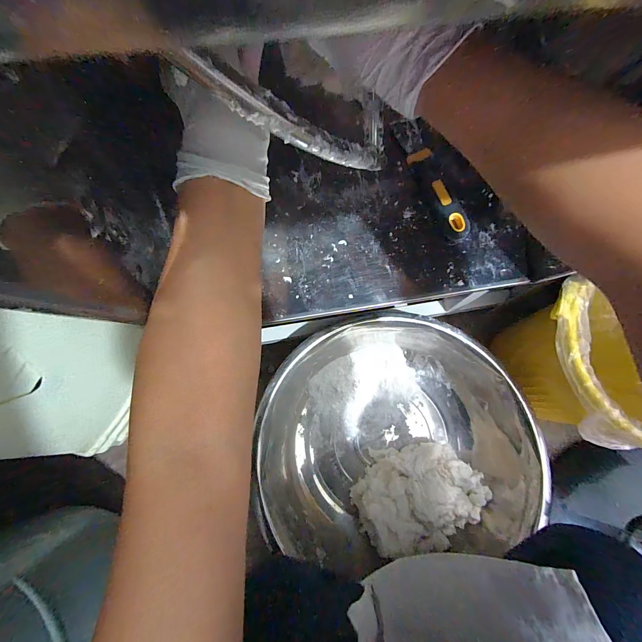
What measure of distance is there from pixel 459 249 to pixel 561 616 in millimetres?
352

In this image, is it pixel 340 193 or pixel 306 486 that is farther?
pixel 306 486

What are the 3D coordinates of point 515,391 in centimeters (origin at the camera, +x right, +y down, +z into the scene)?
(32.8, 11.8, 49.2)

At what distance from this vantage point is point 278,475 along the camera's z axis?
19.12 inches

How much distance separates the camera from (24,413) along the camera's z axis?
353mm

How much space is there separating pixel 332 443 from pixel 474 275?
0.43m

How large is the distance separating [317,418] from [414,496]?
0.723 feet

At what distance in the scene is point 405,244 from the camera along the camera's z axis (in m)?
0.34

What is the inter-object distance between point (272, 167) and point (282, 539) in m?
0.52

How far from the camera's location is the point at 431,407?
24.16 inches

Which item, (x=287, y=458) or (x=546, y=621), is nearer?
(x=546, y=621)

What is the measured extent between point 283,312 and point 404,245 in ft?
0.53

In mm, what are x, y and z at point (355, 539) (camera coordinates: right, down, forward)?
(63, 395, 529)

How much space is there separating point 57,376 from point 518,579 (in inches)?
22.51

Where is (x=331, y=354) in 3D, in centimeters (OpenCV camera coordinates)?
(2.1, 6.9, 60.7)

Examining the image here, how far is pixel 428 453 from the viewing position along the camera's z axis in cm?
54.2

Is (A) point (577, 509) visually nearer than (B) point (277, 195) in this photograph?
No

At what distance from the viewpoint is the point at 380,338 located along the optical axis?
61.8cm

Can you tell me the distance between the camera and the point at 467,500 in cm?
53.3

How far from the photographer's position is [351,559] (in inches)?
19.83

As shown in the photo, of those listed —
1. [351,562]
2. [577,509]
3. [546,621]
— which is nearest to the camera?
[546,621]

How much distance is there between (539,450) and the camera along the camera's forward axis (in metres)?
0.47

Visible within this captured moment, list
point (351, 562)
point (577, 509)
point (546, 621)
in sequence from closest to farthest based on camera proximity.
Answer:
point (546, 621), point (351, 562), point (577, 509)
